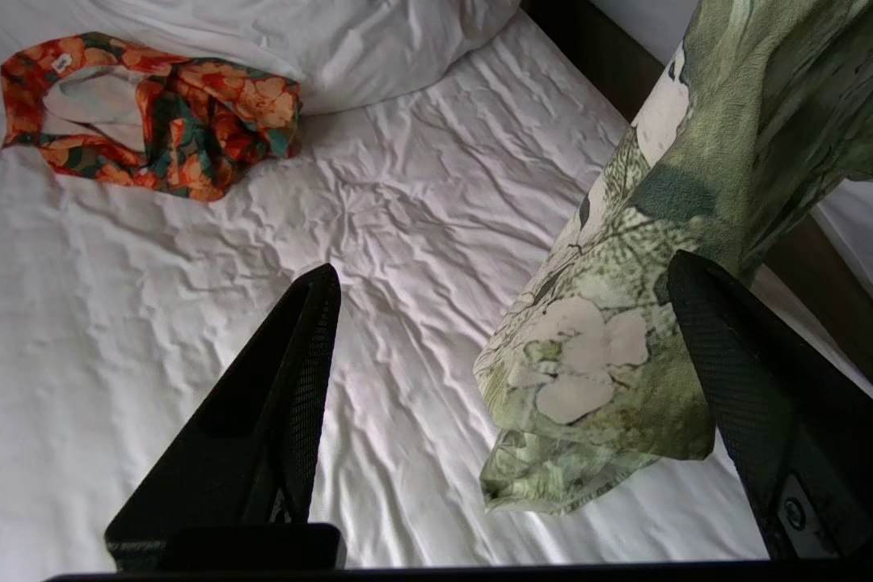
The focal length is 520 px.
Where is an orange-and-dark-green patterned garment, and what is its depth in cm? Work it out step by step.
Pixel: (139, 115)
Opposite edges: (2, 88), (296, 145)
Size in the image = √((296 - 2)² + (145 - 88)²) = 299 px
True size ≈ 45.7 cm
Distance from the camera = focal length · true size / size in the image = 520 · 45.7 / 299 = 79.5 cm
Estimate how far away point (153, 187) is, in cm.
78.7
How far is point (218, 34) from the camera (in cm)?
81.0
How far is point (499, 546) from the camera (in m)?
0.573
